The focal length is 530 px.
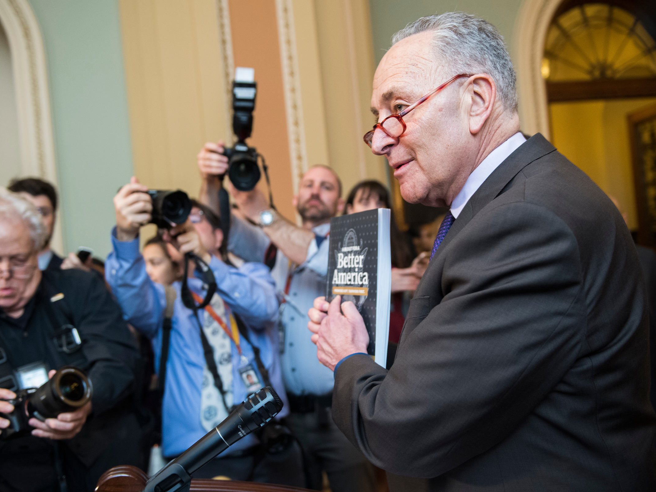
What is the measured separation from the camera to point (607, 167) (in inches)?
296

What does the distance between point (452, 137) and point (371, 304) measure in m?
0.36

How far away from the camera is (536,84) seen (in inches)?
182

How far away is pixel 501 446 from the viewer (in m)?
0.83

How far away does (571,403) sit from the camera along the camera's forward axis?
807mm

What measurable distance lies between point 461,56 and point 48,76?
11.7 feet

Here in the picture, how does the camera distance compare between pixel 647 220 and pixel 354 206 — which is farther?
pixel 647 220

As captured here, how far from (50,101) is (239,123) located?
2178mm

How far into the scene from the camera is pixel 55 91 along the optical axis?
369 cm

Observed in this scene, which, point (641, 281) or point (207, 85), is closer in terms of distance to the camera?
point (641, 281)

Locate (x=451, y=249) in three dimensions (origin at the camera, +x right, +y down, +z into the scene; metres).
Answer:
(0.20, 0.01, 0.86)

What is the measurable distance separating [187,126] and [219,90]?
330 millimetres

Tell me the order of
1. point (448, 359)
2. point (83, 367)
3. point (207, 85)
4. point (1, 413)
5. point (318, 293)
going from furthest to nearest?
point (207, 85), point (318, 293), point (83, 367), point (1, 413), point (448, 359)

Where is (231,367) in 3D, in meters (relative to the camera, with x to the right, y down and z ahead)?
(-0.36, 0.45, 1.99)

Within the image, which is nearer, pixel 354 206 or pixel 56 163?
pixel 354 206

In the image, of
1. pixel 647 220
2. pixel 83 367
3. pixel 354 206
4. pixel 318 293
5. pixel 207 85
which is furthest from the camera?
pixel 647 220

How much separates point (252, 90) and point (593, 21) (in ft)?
14.8

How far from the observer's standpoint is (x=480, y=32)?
99 cm

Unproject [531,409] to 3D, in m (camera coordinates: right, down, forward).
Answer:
(0.31, 0.25, 0.81)

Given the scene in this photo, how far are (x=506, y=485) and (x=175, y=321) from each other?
1.53 m

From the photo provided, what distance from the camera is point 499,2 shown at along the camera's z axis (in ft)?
14.7

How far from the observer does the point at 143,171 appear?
12.2ft

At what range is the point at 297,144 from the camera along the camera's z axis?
3744 millimetres
